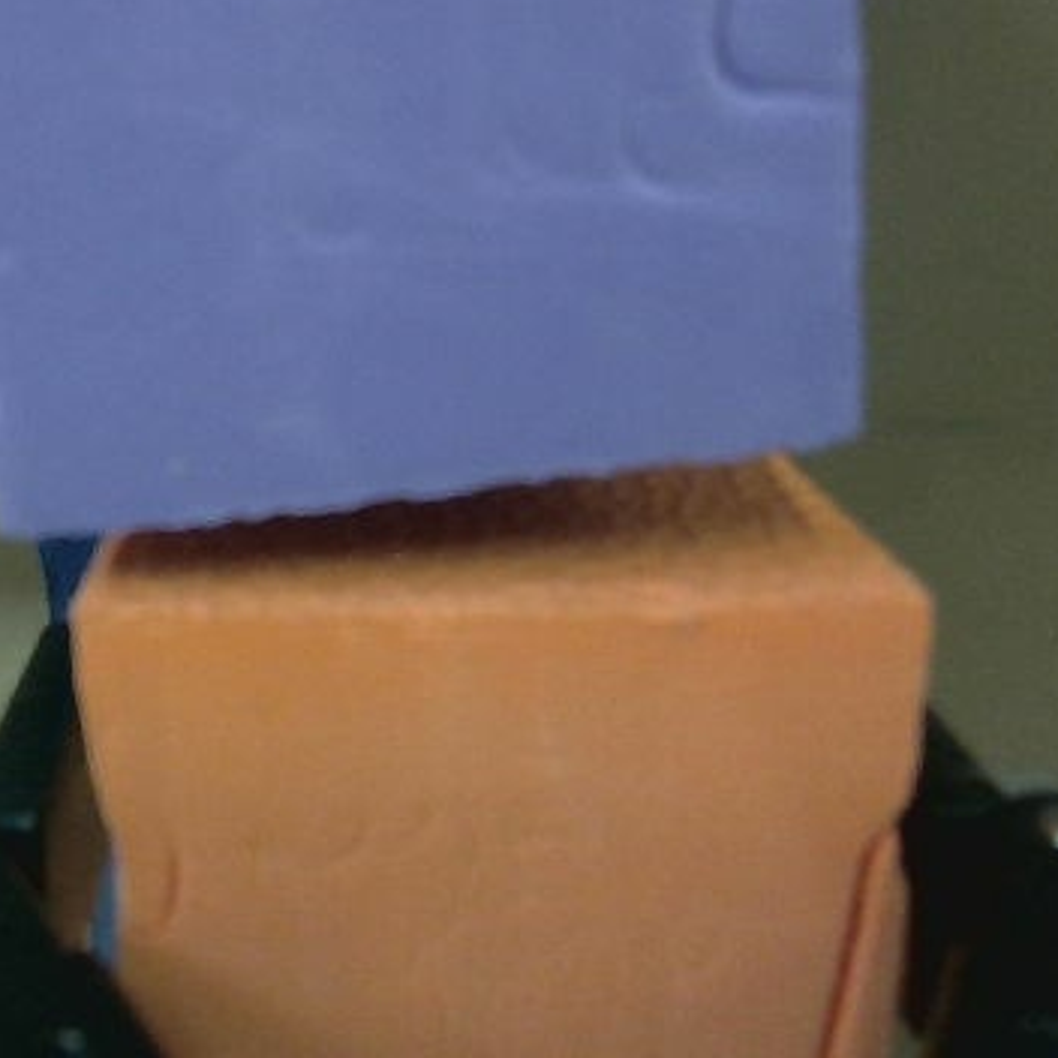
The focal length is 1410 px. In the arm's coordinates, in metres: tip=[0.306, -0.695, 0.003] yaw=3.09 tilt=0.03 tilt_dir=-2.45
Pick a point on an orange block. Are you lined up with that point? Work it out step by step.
Orange block: pixel (509, 791)
Spot straight below the gripper: (453, 673)
Error right in the image ≈ 0.000 m
Error up in the image ≈ 0.018 m (measured in the arm's xy plane; from this camera angle, the point appears below the landing spot)
Image right, in the arm's axes = (cos(yaw), sin(yaw)) = (cos(3.09), sin(3.09)) = (-0.999, 0.052)
Image up, in the arm's axes = (-sin(yaw), cos(yaw)) = (-0.052, -0.999)
Move = error right × image right + error up × image up = 0.000 × (-0.999, 0.052) + 0.018 × (-0.052, -0.999) = (-0.001, -0.018) m
Target = tip + move = (0.306, -0.695) + (-0.001, -0.018) = (0.305, -0.713) m
Length of the move = √((-0.001)² + (-0.018)²) = 0.018 m
Lined up (within 0.02 m)? 0.018 < 0.02, so yes
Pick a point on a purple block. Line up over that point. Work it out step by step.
Purple block: pixel (389, 67)
Spot straight below the gripper: (453, 673)
Error right in the image ≈ -0.009 m
Error up in the image ≈ 0.068 m
Image right, in the arm's axes = (cos(yaw), sin(yaw)) = (cos(3.09), sin(3.09)) = (-0.999, 0.052)
Image up, in the arm's axes = (-sin(yaw), cos(yaw)) = (-0.052, -0.999)
Move = error right × image right + error up × image up = -0.009 × (-0.999, 0.052) + 0.068 × (-0.052, -0.999) = (0.005, -0.068) m
Target = tip + move = (0.306, -0.695) + (0.005, -0.068) = (0.311, -0.763) m
Length of the move = √(0.005² + (-0.068)²) = 0.068 m
Lined up to begin with (within 0.02 m)? 0.068 ≥ 0.02, so no
